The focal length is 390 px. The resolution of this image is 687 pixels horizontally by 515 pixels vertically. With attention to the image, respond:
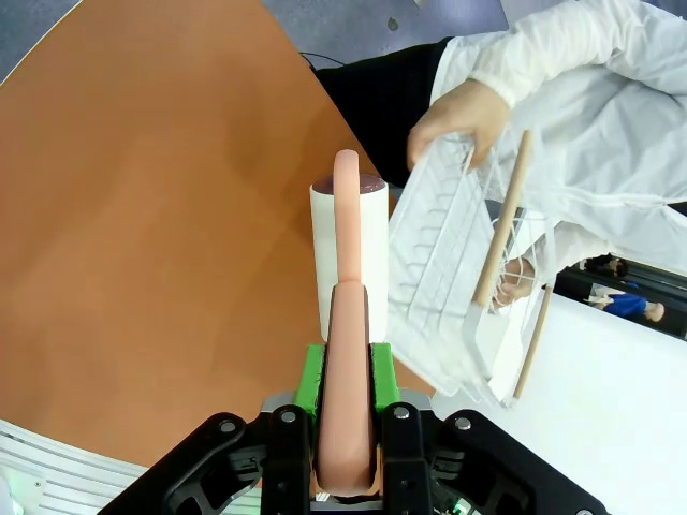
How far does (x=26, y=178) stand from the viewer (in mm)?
283

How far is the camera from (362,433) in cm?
10.8

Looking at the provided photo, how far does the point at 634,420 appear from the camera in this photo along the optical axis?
112.8cm

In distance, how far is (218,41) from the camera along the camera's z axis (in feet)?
1.295

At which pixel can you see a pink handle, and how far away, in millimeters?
(346, 369), 129 millimeters

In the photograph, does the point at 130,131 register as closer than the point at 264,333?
Yes

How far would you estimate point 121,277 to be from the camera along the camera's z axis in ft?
1.270

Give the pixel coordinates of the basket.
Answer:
(429, 258)

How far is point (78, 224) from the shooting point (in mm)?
338

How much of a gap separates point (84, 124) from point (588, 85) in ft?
2.130

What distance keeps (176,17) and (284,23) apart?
102.9 cm

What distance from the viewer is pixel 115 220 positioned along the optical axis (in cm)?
36.8

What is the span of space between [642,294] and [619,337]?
2152mm

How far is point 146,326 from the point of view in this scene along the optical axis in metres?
0.421

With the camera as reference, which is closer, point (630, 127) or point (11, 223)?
point (11, 223)

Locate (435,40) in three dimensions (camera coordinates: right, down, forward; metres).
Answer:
(0.502, -1.211, 1.826)

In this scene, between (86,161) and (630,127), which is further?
(630,127)

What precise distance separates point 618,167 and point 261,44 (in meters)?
0.516

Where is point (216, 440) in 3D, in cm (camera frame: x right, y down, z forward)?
(-3.3, 4.6, 9.1)
